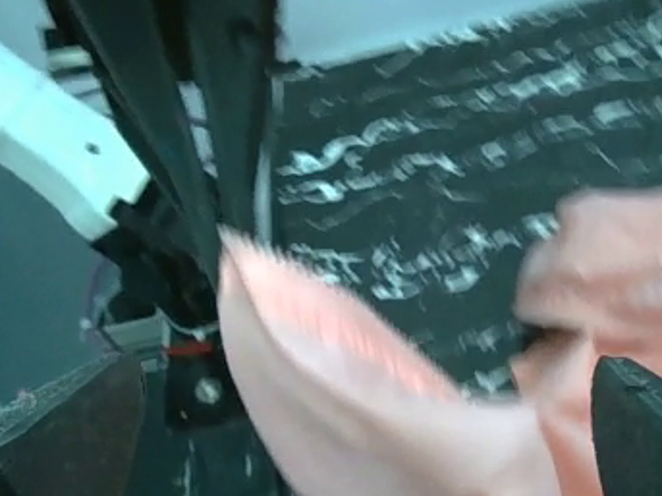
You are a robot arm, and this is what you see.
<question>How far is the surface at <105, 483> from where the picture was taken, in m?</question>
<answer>0.128</answer>
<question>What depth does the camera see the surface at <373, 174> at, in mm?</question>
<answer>698</answer>
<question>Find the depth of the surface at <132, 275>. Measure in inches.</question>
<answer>22.3</answer>
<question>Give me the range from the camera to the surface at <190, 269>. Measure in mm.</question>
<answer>559</answer>
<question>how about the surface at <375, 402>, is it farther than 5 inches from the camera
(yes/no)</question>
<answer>yes</answer>
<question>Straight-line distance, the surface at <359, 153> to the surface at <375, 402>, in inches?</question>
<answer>19.8</answer>
